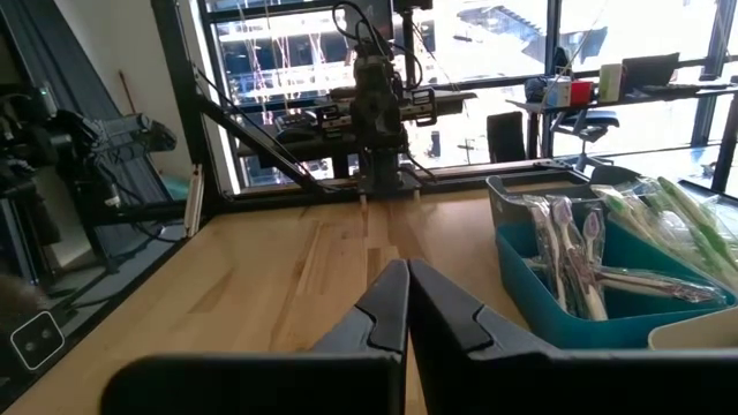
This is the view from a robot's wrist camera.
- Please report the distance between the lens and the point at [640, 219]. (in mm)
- That's 392 mm.
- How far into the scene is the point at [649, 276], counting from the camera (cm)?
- Depth: 31.5 cm.
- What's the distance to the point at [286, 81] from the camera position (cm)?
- Somewhere near 342.0 cm.
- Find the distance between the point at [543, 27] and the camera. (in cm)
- Roughly 339.2 cm.
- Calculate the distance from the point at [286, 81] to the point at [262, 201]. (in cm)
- Around 294.2 cm.
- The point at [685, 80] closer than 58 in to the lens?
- no
